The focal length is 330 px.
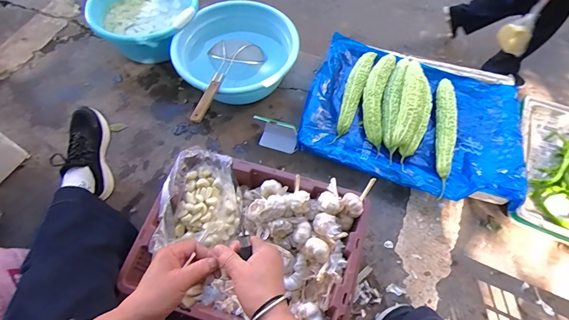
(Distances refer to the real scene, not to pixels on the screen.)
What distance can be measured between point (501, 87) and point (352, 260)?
2.536 ft

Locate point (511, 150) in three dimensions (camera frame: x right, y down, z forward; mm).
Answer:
(619, -26, 888)

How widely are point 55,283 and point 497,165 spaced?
40.41 inches

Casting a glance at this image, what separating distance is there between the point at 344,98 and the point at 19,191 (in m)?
0.972

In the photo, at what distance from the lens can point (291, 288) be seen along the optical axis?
75.4cm

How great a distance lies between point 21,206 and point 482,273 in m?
1.242

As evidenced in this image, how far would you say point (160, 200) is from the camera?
744 millimetres

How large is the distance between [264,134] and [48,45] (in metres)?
0.868

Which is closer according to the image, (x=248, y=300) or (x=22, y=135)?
(x=248, y=300)

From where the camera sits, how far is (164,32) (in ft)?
3.308

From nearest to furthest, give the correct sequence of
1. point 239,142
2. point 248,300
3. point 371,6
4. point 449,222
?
point 248,300 → point 449,222 → point 239,142 → point 371,6

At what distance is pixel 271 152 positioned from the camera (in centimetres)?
99.6

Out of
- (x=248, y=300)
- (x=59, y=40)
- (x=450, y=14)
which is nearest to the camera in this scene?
(x=248, y=300)

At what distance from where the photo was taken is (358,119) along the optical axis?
1015mm

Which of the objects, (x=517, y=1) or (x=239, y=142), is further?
(x=517, y=1)

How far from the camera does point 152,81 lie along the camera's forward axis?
1.121 metres

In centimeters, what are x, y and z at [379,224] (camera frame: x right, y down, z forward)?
(25.4, 17.1, 88.6)

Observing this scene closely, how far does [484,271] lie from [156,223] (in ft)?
2.642

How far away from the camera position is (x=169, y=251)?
40.9cm

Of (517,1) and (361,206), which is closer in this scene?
(361,206)

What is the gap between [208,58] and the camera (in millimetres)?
1051

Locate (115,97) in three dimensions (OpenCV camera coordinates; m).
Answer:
(-0.536, -0.199, 1.071)

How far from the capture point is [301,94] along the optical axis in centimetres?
107.3
